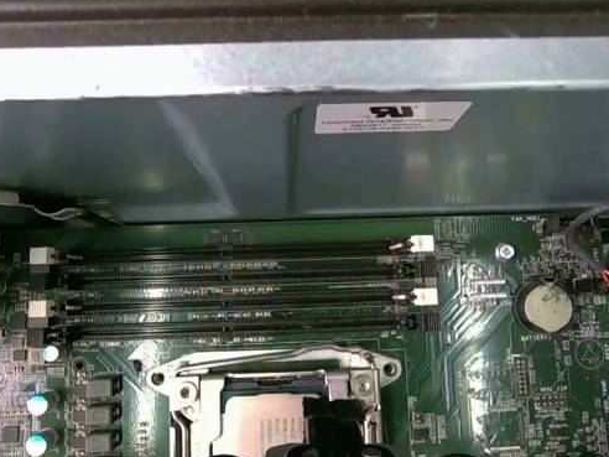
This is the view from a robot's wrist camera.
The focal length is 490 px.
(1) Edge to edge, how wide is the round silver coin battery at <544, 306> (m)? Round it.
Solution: approx. 0.02 meters
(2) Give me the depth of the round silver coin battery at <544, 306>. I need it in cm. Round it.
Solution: approx. 20 centimeters
